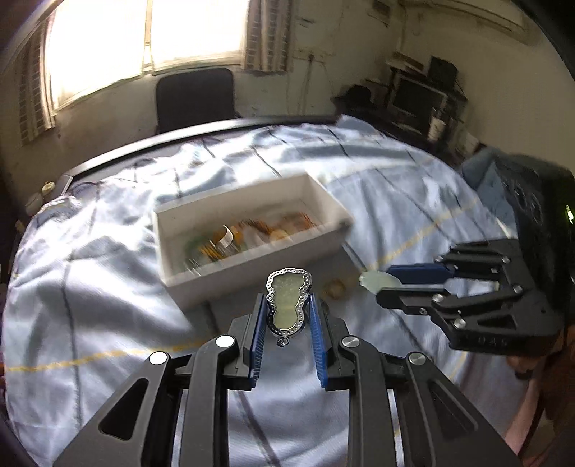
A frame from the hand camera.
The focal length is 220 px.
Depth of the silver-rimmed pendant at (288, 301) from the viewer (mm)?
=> 124
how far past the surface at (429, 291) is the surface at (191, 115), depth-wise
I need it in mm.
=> 809
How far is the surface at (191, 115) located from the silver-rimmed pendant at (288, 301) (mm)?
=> 1195
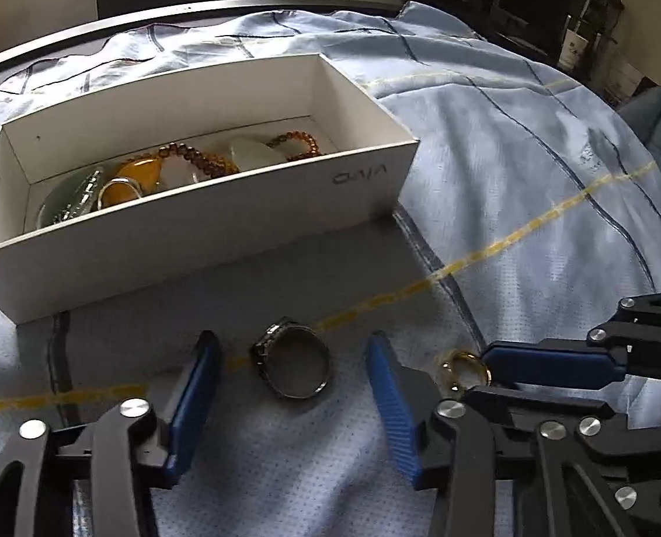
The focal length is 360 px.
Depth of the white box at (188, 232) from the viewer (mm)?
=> 118
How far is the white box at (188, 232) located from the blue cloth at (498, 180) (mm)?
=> 189
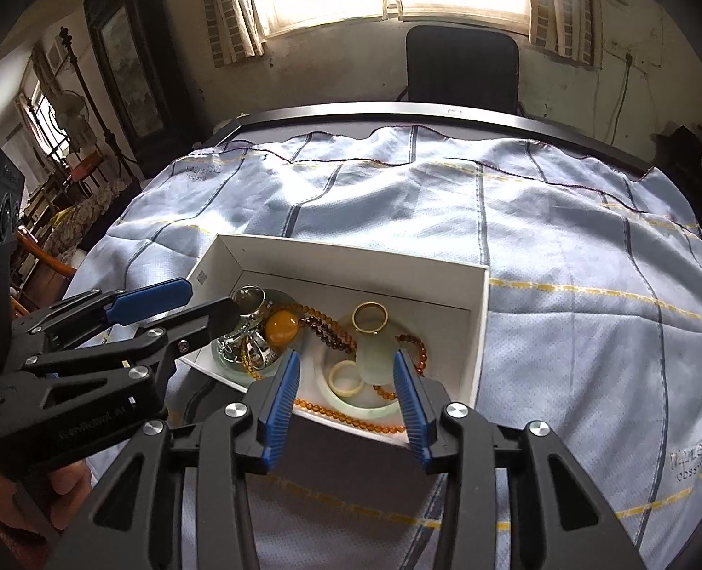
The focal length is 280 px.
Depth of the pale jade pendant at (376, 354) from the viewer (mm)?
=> 157
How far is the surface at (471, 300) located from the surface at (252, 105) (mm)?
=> 1473
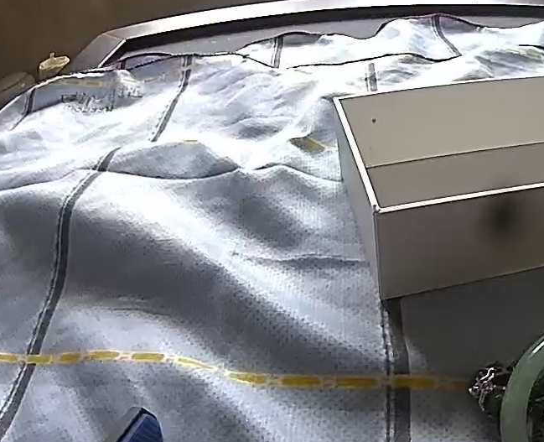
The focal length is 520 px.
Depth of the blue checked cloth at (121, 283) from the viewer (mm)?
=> 232
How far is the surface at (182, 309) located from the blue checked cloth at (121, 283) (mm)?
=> 38
